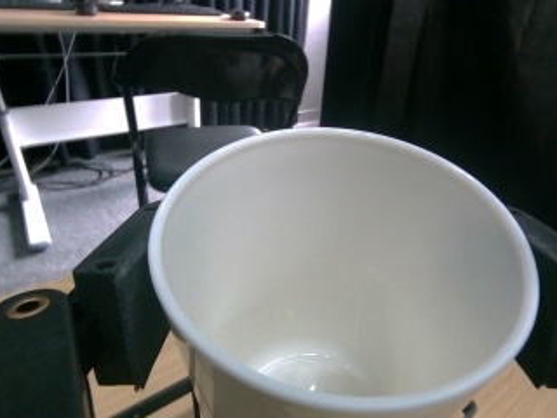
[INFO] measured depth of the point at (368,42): 122 cm
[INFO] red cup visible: No
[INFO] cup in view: Yes
